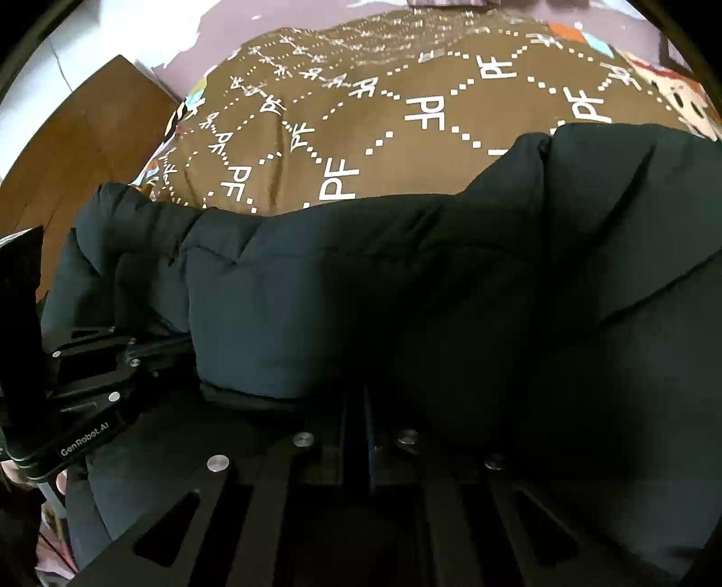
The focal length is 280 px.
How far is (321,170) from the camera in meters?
0.155

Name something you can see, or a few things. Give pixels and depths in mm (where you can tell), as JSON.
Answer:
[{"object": "wooden panel", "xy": [81, 149]}, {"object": "jacket", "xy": [331, 286], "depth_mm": 100}]

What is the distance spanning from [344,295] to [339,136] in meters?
0.123

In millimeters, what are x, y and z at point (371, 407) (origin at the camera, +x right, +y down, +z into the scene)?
(5, 31, 90)

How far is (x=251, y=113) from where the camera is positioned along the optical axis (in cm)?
21.0

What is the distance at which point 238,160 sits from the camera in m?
0.191

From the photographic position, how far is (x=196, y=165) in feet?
0.661

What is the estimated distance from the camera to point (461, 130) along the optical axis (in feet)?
0.390

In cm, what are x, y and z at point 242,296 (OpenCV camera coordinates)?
(-4.9, -0.8, 11.4)

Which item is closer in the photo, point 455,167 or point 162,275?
point 455,167

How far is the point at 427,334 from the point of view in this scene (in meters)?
0.097

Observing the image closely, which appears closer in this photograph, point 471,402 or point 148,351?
point 471,402

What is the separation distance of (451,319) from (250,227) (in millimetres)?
107

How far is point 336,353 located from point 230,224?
0.094 metres

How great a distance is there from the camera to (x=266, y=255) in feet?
0.377

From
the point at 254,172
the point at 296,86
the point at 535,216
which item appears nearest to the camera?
the point at 535,216

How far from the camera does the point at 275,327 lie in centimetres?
10.4

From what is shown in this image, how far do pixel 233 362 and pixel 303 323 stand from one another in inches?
1.61
